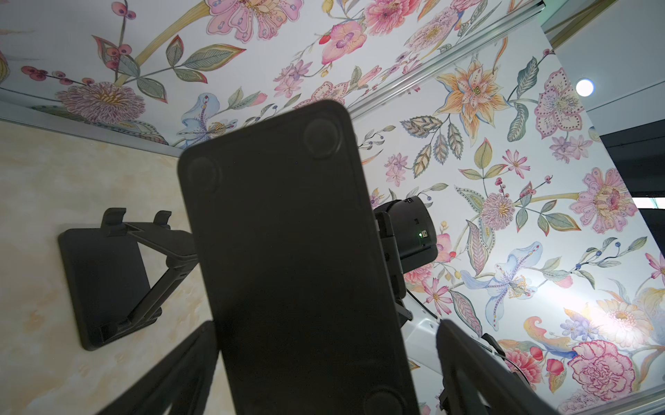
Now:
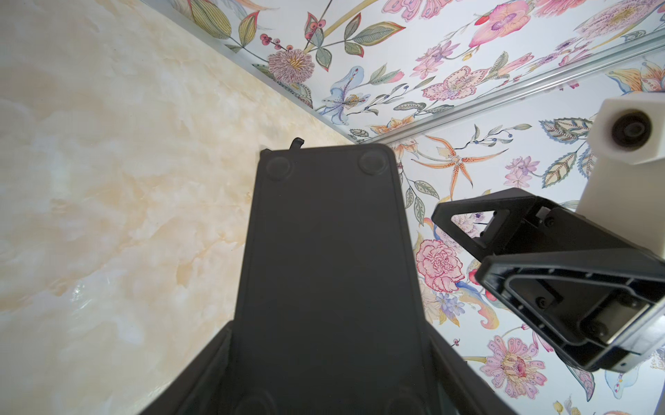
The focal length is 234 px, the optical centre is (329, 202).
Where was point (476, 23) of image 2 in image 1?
[320, 42]
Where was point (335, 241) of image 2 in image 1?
moved
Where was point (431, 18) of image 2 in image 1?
[271, 39]
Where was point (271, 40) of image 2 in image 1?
[48, 74]
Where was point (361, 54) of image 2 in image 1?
[203, 80]
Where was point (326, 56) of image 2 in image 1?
[154, 86]
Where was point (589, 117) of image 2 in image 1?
[432, 114]
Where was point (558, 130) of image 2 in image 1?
[414, 128]
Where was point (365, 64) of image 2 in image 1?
[215, 90]
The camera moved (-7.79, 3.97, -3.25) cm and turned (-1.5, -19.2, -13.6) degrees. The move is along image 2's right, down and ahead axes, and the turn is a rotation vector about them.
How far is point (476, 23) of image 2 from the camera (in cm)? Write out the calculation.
Match in image 1: (320, 42)
Lens distortion: small, but non-square pixels can throw off triangulation
Depth ≈ 40.4 cm
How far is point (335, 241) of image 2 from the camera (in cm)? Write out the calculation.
Match in image 1: it moved, so can't triangulate
Depth ≈ 8.6 cm
